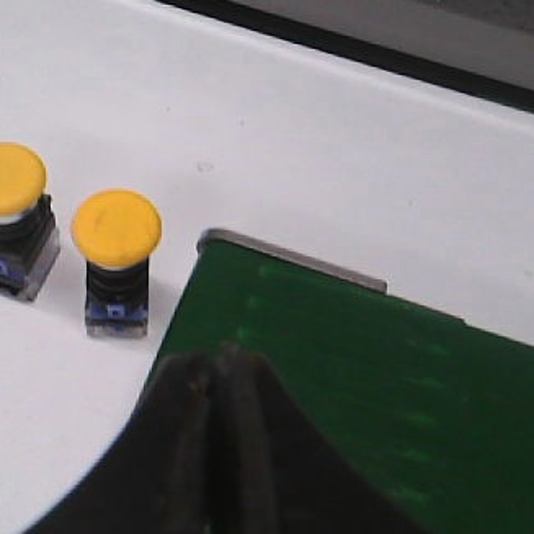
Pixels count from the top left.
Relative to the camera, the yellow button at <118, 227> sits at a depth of 33.5 cm.
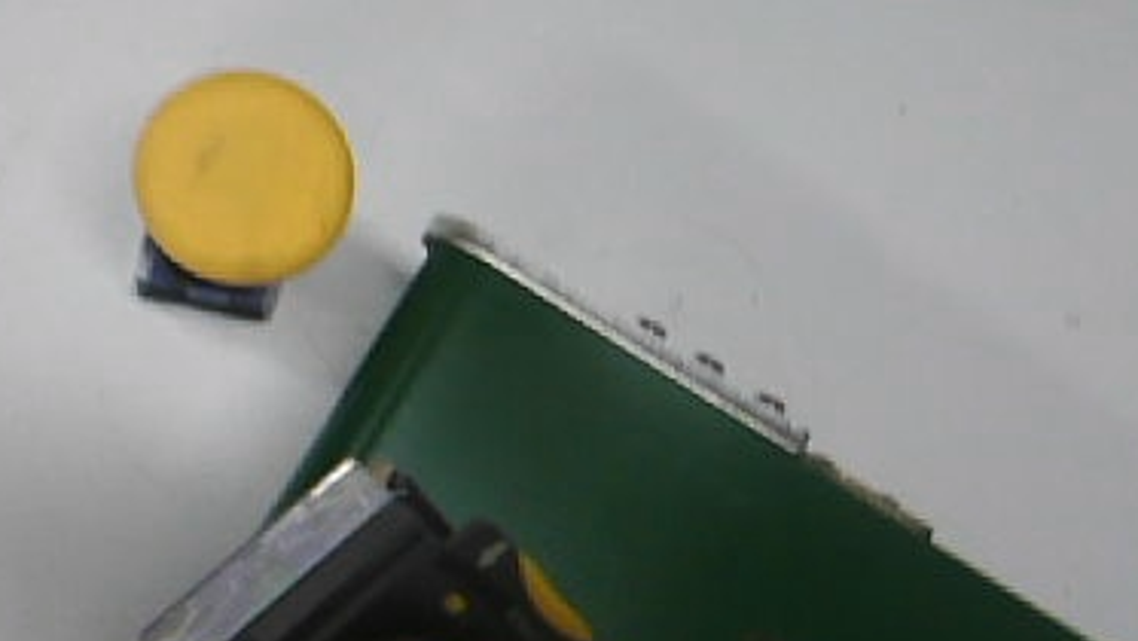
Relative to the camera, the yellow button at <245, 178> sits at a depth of 26.0 cm.
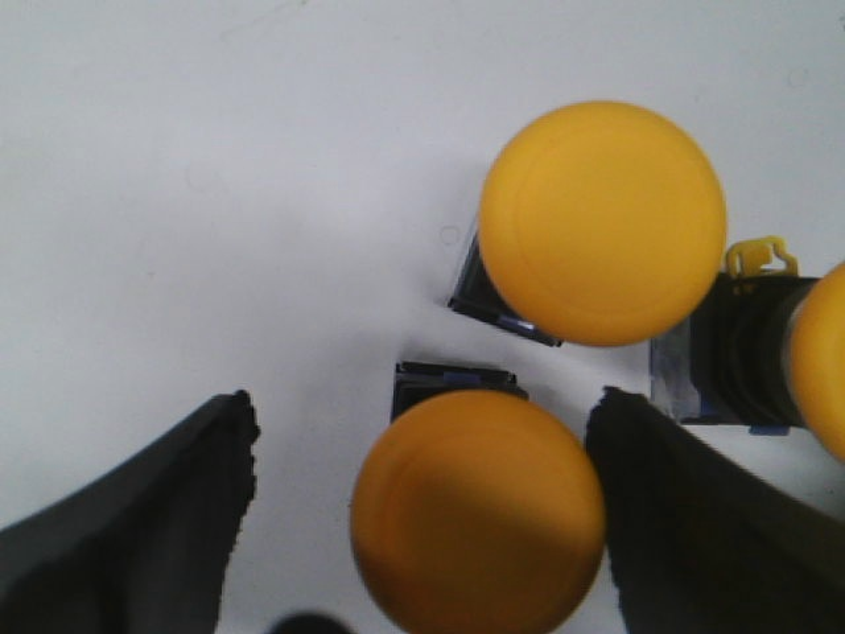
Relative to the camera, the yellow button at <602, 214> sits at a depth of 10.0 cm.
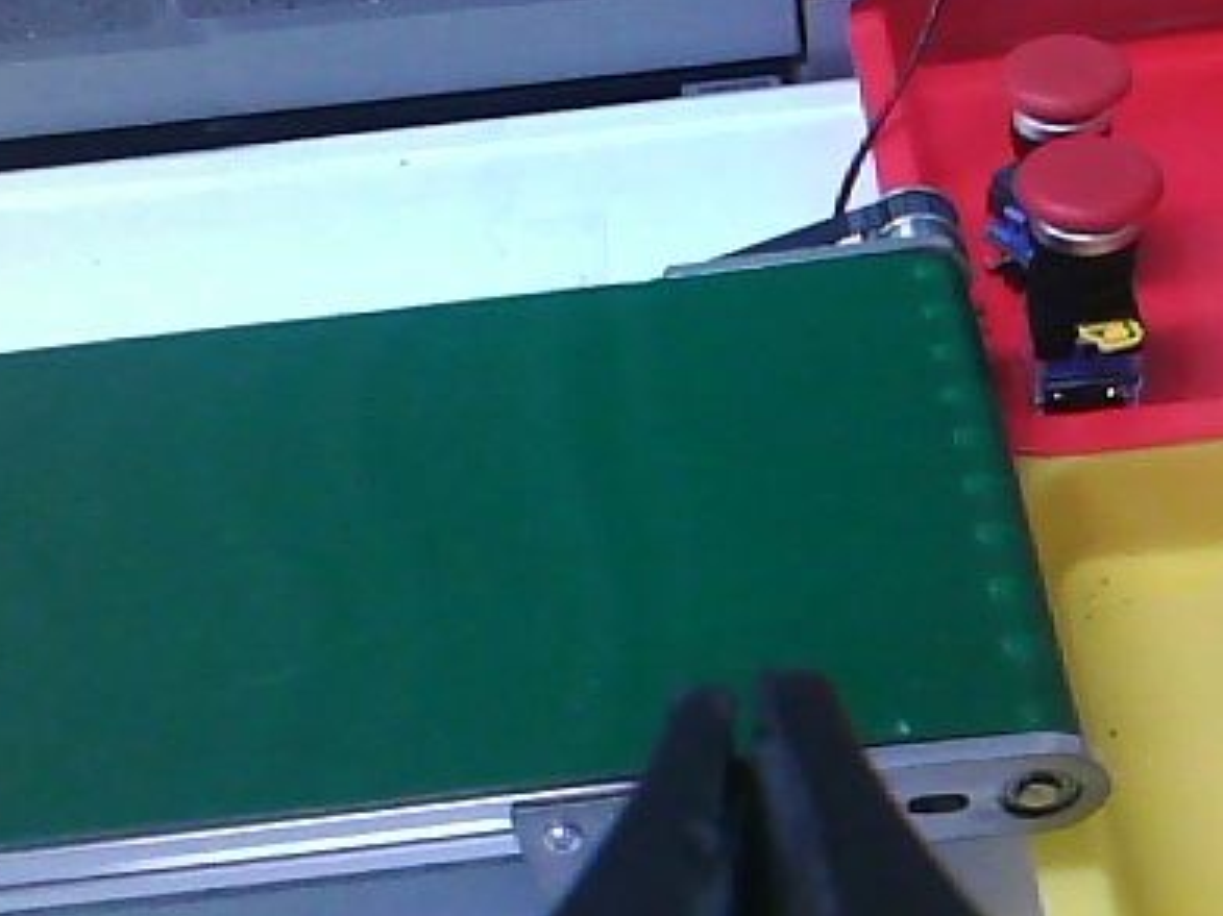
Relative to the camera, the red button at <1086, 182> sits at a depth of 40.1 cm.
